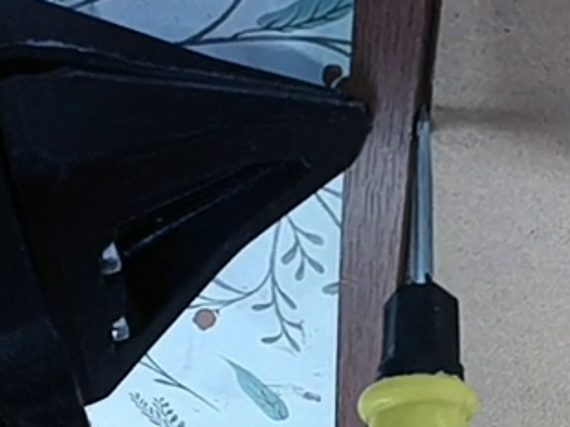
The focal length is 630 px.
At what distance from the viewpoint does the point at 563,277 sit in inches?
5.57

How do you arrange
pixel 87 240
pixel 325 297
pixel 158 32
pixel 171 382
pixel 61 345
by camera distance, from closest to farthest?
1. pixel 61 345
2. pixel 87 240
3. pixel 158 32
4. pixel 325 297
5. pixel 171 382

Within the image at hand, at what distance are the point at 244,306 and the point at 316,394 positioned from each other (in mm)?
39

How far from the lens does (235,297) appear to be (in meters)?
0.19

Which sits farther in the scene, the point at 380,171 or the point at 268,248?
the point at 268,248

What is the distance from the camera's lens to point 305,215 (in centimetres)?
17.0

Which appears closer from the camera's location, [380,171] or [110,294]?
[110,294]

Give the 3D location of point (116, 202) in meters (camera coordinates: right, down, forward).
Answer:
(-0.023, -0.001, 0.085)

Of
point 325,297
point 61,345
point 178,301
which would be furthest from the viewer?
point 325,297

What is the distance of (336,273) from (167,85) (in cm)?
9.4

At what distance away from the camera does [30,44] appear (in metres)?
0.09

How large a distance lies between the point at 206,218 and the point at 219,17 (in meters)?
0.06

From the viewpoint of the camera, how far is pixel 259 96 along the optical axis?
0.353ft

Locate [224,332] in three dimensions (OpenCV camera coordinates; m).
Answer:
(-0.020, 0.039, 0.204)

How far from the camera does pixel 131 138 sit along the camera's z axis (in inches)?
3.30

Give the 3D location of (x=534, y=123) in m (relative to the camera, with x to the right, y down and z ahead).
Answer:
(0.054, -0.020, 0.127)

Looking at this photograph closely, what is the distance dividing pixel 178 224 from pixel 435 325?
5.7 centimetres

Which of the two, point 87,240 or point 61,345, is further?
point 87,240

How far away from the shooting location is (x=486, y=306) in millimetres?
153

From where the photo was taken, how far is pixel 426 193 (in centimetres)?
13.0

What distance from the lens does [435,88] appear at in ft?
0.43

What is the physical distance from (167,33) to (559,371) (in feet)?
0.46
